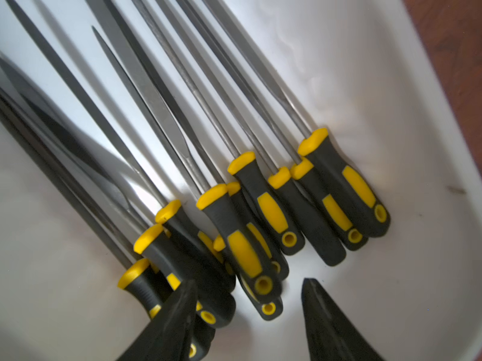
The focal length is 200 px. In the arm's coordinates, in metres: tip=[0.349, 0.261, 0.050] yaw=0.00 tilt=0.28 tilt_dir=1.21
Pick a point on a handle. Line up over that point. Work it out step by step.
Handle: pixel (367, 213)
Where the gripper would land: (251, 277)
Error right in the image: about 0.062 m
Error up in the image: about 0.031 m
Image right, in the arm's axes = (cos(yaw), sin(yaw)) = (cos(0.00), sin(0.00)) = (1.000, 0.000)
Image up, in the arm's axes = (-sin(yaw), cos(yaw)) = (0.000, 1.000)
Move = error right * image right + error up * image up = 0.062 * (1.000, 0.000) + 0.031 * (0.000, 1.000) = (0.062, 0.031) m
New position = tip + move = (0.349, 0.261) + (0.062, 0.031) = (0.411, 0.292) m
Distance to move = sqrt(0.062^2 + 0.031^2) = 0.069 m
Lined up already (within 0.02 m)? 0.069 >= 0.02, so no
